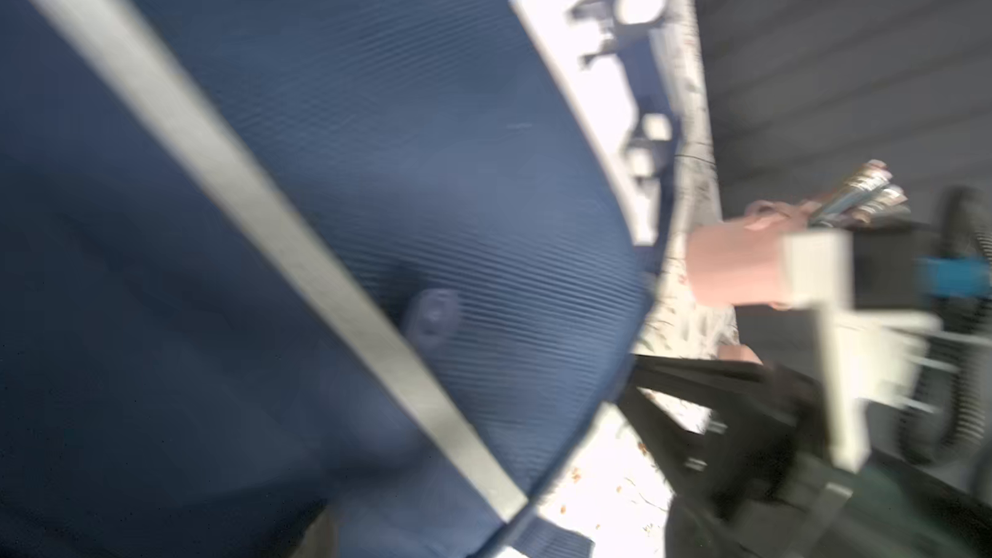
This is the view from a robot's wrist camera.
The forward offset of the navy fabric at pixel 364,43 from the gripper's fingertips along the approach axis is 0.049 metres.
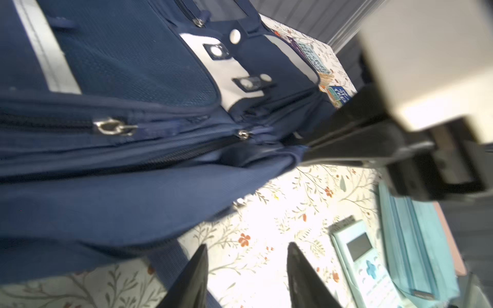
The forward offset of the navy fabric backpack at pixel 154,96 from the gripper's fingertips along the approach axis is 0.048 metres.
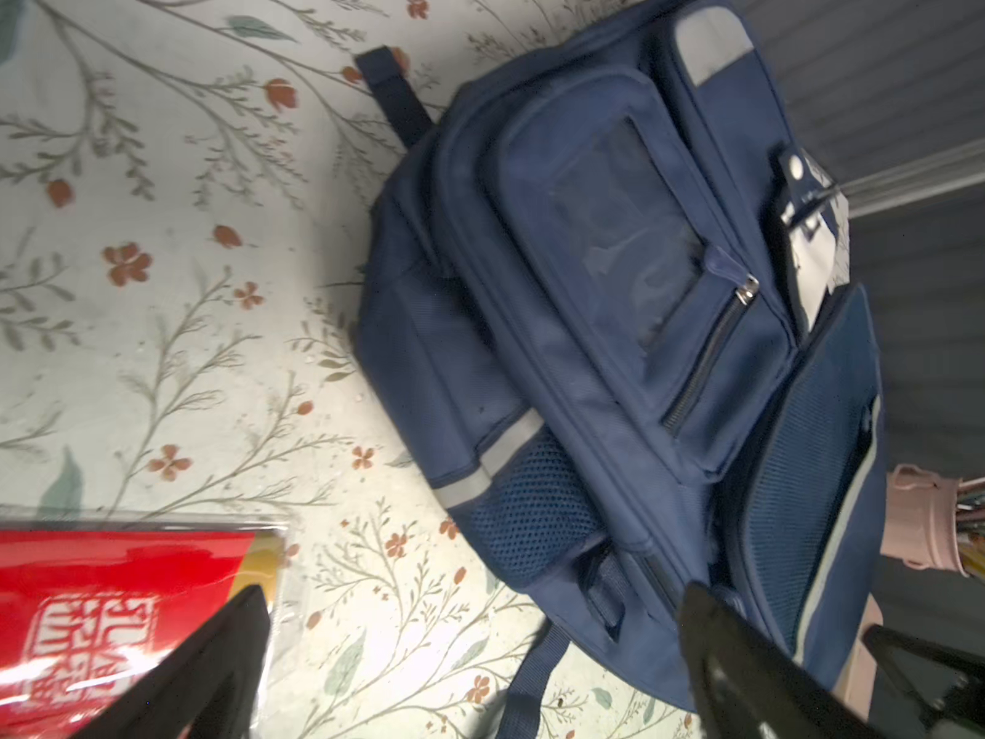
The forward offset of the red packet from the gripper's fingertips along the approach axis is 0.034 metres.
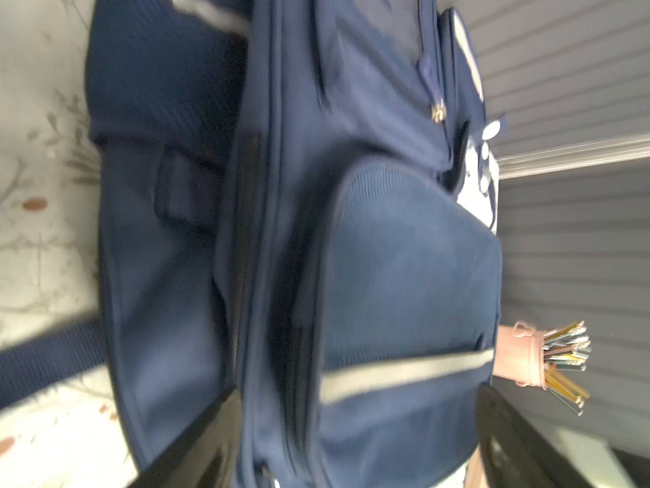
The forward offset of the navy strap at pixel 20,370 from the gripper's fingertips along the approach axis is 0.027 metres.
